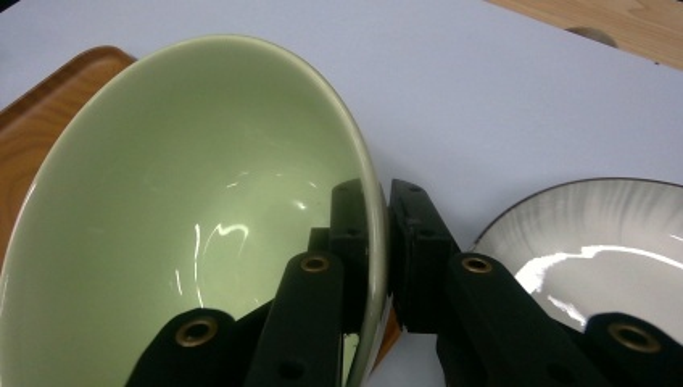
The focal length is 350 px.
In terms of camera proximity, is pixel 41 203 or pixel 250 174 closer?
pixel 41 203

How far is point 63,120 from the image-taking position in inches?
12.25

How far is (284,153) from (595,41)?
28.9 cm

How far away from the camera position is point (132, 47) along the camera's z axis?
1.144 feet

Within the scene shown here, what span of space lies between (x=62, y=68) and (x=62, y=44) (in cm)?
7.1

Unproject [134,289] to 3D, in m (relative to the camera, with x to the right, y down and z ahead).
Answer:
(-0.098, 0.046, 0.166)

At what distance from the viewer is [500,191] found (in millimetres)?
222

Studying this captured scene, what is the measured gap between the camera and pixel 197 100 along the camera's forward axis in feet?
0.496

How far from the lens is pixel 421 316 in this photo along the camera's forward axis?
77mm

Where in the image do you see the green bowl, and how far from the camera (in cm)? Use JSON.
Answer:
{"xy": [184, 218], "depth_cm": 17.9}

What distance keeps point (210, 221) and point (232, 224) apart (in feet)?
0.040

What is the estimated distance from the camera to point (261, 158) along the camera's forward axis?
17.4 centimetres

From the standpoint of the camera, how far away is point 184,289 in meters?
0.176

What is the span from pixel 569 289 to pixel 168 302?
207 millimetres

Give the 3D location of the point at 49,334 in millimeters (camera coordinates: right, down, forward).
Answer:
(-105, 51, 125)

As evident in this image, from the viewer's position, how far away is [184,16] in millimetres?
359

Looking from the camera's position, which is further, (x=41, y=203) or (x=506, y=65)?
(x=506, y=65)

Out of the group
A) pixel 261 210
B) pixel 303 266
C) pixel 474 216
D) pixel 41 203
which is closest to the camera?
pixel 303 266

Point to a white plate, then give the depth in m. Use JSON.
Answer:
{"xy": [596, 242], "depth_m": 0.190}
